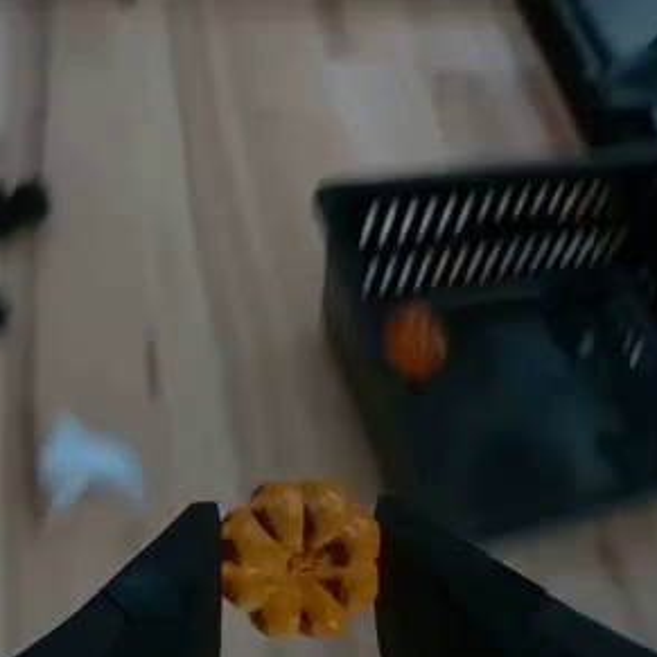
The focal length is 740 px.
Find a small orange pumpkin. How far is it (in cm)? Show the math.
Location: (301, 538)
Opposite edges: (300, 484), (300, 633)
Span in pixels = 633 - 484 = 149 px
Actual span: about 2.1 cm
Distance from the camera = focal length * actual span / span in pixels = 740 * 2.1 / 149 = 10.4 cm
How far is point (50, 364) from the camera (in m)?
0.23
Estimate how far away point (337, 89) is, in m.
0.32
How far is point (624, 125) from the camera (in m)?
0.30
